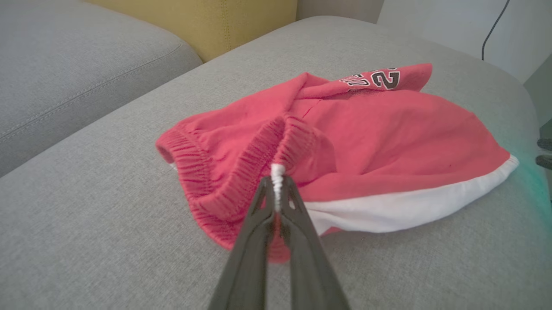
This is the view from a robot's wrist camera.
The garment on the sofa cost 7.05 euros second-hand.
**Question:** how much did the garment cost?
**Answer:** 7.05 euros

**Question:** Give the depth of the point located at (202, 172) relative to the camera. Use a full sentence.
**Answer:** The camera's distance to the point located at (202, 172) comes out to 0.121 meters.

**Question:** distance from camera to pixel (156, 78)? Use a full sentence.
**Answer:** The depth of pixel (156, 78) is 0.413 meters.

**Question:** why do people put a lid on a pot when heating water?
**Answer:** It keeps heat and steam in, so the water boils sooner.

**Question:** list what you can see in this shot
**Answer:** A red and white garment, a grey sofa, a mustard-yellow cushion, a dark cable and the dark gripper jaws.

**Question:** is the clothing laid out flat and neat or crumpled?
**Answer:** It's crumpled, lying in a loose heap.

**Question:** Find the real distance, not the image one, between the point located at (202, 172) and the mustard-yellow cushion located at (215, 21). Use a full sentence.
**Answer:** A straight line from the point located at (202, 172) to the mustard-yellow cushion located at (215, 21) would be 0.470 meters long.

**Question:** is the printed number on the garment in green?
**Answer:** No, the print is black with some white around it.

